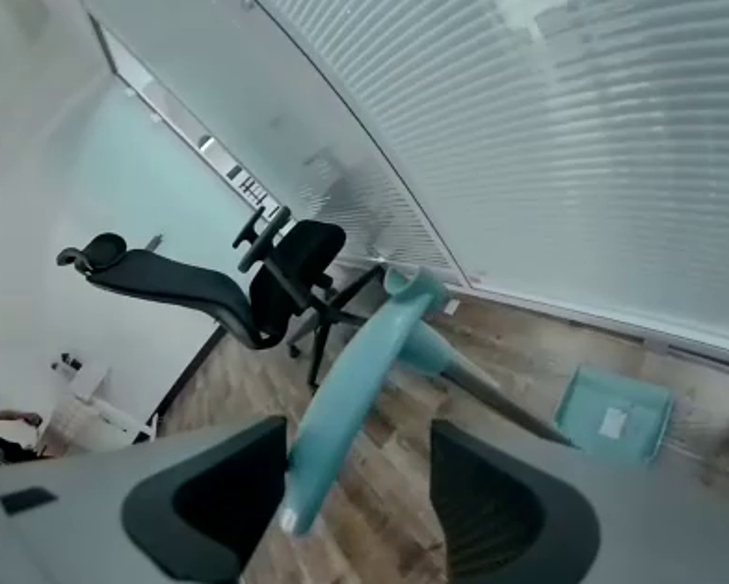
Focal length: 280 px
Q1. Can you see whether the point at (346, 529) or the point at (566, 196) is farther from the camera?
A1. the point at (346, 529)

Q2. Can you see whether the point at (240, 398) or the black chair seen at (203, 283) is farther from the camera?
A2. the point at (240, 398)

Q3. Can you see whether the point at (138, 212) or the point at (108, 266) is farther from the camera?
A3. the point at (138, 212)

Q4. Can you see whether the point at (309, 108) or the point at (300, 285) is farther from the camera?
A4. the point at (300, 285)

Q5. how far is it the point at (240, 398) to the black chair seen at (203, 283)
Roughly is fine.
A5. approx. 86 cm

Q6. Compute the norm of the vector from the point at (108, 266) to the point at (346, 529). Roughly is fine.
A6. approx. 113 cm

